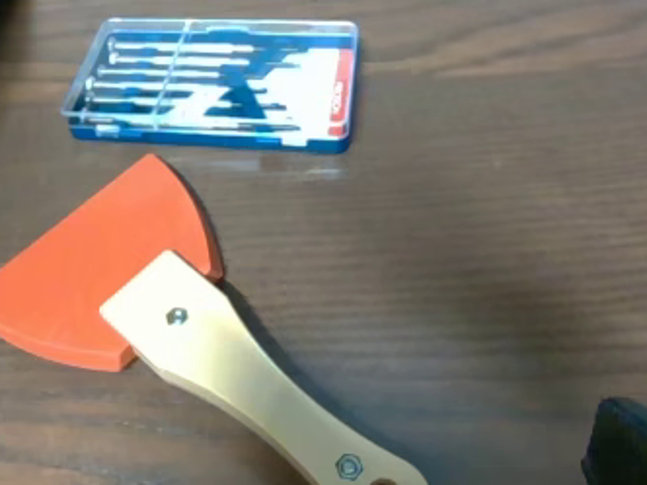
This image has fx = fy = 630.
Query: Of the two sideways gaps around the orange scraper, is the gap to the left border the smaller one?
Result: yes
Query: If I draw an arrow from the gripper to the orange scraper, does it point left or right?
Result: left
